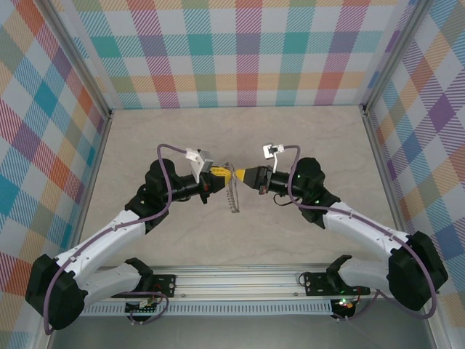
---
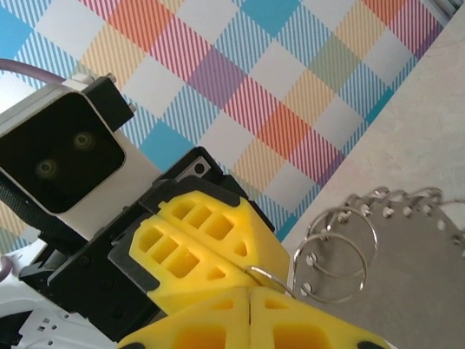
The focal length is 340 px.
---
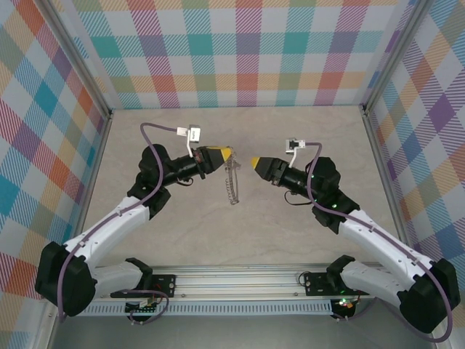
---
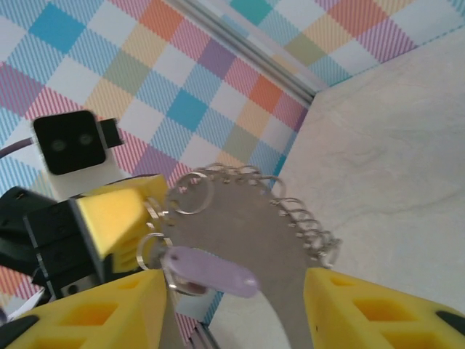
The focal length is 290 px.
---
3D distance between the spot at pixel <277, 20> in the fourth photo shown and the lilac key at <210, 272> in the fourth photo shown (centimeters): 71
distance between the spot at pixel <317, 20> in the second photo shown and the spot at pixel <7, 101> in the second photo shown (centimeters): 61
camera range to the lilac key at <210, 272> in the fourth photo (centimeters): 13
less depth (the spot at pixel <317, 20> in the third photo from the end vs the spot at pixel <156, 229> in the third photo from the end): spot at pixel <156, 229> in the third photo from the end
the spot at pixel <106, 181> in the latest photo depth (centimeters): 21
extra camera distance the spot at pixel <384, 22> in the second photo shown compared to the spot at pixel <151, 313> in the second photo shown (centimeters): 53
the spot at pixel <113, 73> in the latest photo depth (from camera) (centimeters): 70
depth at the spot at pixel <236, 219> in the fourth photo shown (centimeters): 16
